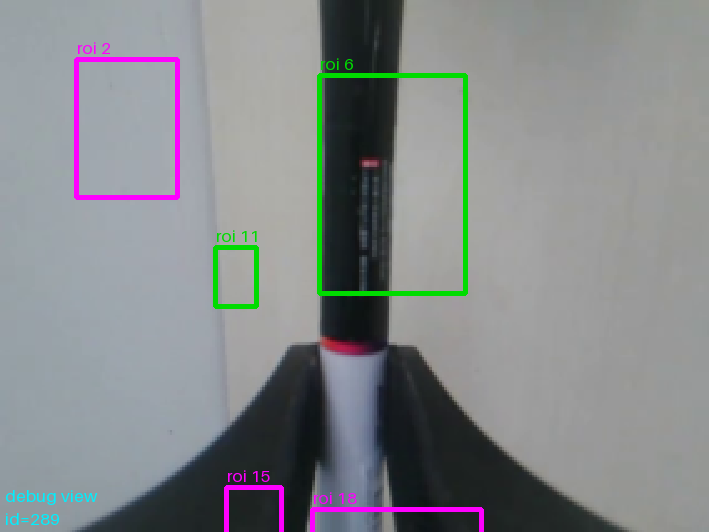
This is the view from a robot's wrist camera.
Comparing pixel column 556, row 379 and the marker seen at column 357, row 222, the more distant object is pixel column 556, row 379.
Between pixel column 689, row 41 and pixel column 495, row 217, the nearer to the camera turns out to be pixel column 689, row 41.
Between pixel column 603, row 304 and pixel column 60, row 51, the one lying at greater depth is pixel column 60, row 51.
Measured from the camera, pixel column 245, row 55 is 226 millimeters away.
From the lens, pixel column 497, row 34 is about 148 millimeters away.
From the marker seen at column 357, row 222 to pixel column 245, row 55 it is 157 millimeters.
